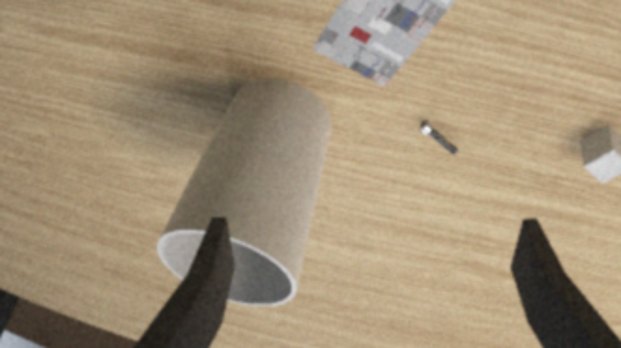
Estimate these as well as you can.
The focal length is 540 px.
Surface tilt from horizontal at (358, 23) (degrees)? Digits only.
0

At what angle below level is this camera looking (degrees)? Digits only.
37

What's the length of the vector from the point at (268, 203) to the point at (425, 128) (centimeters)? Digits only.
12.5

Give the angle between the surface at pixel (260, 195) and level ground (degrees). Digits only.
87

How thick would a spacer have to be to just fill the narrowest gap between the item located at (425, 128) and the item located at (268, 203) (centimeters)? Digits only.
6.3

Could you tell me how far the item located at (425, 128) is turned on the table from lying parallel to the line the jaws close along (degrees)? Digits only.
41

